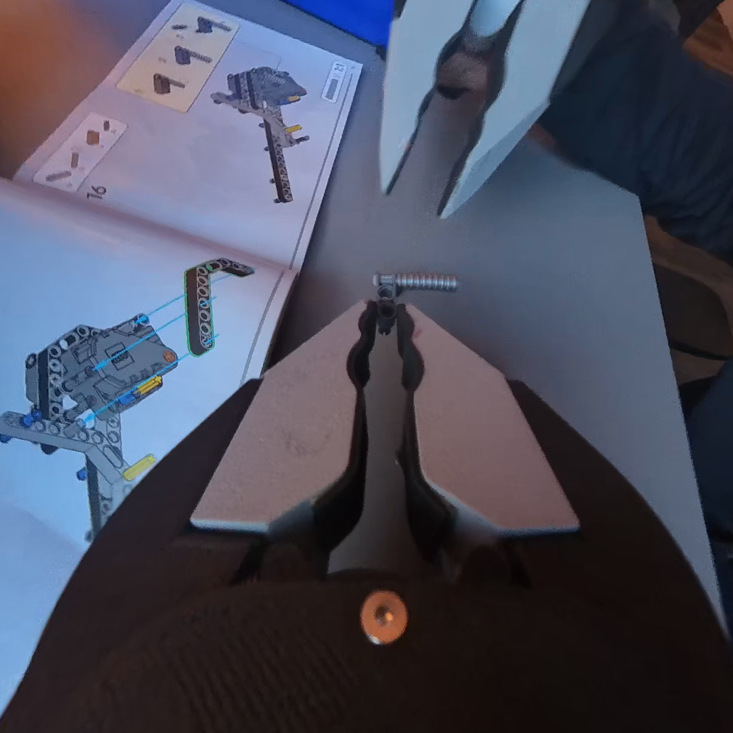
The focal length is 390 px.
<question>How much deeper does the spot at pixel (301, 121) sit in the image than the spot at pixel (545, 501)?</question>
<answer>About 16.9 centimeters.</answer>
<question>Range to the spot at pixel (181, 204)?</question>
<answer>The depth is 19.2 centimeters.</answer>
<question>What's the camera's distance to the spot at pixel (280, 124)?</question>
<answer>I'd estimate 23.2 centimeters.</answer>
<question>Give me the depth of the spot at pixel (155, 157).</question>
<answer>Looks like 19.9 centimeters.</answer>
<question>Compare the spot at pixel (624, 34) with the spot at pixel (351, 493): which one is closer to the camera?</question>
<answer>Going with the spot at pixel (351, 493).</answer>
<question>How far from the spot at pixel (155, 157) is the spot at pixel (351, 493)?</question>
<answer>It comes to 20.8 centimeters.</answer>
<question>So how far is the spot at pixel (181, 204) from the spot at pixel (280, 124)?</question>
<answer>8.8 centimeters or so.</answer>
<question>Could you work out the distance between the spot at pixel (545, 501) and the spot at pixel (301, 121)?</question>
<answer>About 25.4 centimeters, straight-line.</answer>
